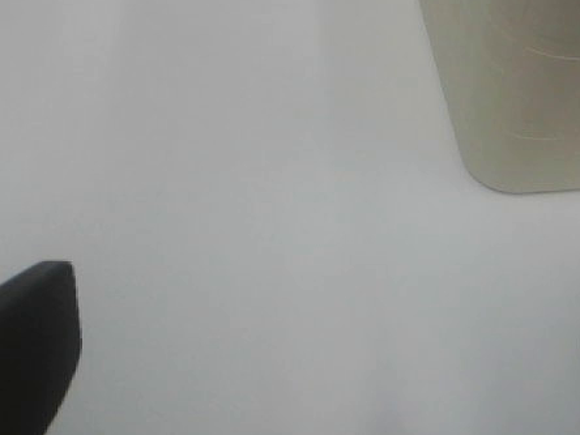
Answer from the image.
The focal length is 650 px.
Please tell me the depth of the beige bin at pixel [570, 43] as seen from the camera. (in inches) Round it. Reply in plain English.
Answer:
The beige bin at pixel [570, 43] sits 12 inches from the camera.
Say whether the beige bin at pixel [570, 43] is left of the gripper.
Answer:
no
